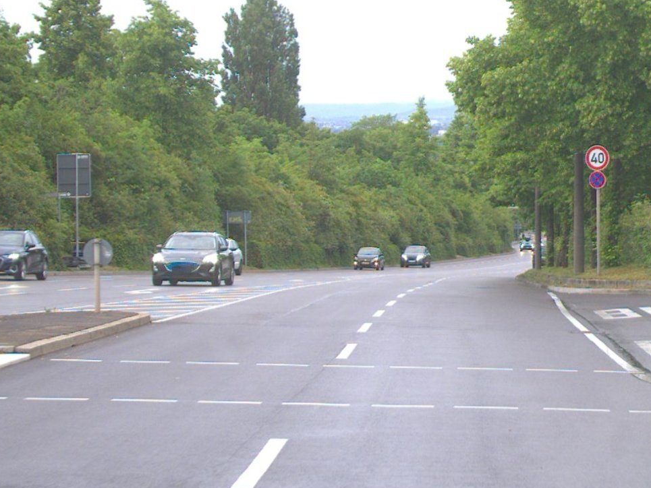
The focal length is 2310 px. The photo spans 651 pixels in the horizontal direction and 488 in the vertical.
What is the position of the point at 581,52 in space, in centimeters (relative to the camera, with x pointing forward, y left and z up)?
(5820, -645, 480)

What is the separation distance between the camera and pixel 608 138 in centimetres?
5761

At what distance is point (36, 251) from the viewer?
6616 cm

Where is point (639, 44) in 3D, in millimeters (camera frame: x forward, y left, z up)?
(56522, -7717, 4867)

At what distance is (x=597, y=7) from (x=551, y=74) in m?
2.08

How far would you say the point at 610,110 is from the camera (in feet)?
185

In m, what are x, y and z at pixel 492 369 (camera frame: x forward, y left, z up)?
(23.82, -1.72, -1.28)

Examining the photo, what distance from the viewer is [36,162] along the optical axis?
8007 cm

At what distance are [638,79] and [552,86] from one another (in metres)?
2.15

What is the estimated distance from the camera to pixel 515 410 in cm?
1868

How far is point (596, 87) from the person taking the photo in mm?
57264

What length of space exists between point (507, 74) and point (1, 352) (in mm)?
34592

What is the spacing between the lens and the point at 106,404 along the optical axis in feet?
61.5

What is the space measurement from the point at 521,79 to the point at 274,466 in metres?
44.0

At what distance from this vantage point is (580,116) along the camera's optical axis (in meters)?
57.5

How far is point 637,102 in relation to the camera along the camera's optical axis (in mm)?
56933

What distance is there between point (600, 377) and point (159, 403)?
546 centimetres
